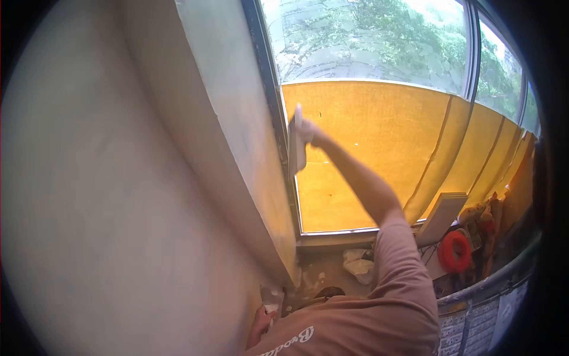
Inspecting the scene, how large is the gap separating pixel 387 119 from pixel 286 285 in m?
1.35

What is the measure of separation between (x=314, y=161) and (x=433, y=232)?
4.534 feet

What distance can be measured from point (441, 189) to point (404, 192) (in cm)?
30.9

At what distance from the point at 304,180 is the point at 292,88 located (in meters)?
0.54

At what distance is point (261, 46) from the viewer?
49.2cm

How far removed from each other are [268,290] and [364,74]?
0.95 metres

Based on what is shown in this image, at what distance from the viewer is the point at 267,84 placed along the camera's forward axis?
2.033 feet

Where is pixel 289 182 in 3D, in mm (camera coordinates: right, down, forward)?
(123, -8, 1046)

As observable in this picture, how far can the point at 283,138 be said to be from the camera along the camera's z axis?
2.610ft

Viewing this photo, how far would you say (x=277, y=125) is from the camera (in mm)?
762

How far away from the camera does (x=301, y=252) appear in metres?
1.58

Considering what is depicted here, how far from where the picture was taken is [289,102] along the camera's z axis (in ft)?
2.26

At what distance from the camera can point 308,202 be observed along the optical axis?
119.2cm

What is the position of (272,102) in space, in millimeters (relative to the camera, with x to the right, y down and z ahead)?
(17, -322, 674)

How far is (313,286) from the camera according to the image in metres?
1.40

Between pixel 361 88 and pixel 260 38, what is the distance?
0.44m

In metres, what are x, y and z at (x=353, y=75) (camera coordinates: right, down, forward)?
(0.332, -0.425, 0.563)

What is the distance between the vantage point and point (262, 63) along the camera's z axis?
0.55 m
